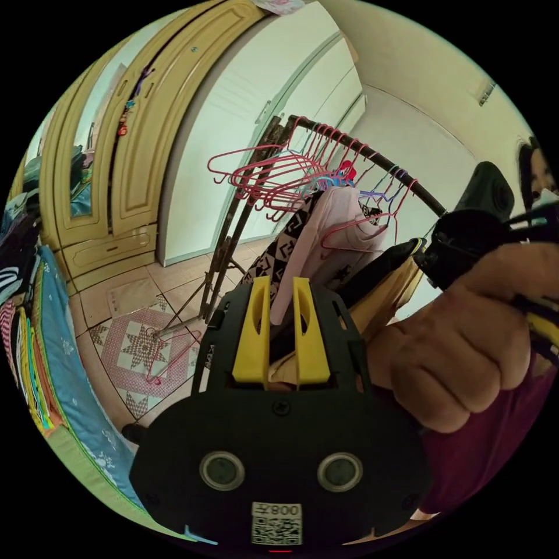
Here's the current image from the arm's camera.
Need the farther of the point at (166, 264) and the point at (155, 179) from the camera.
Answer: the point at (166, 264)
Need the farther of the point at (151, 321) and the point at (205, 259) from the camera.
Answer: the point at (205, 259)
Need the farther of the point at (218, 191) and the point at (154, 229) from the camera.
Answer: the point at (218, 191)
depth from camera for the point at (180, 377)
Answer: 1.12 meters
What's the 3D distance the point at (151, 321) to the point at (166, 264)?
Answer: 0.79 meters
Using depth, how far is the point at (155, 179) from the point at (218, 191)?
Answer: 0.77 meters
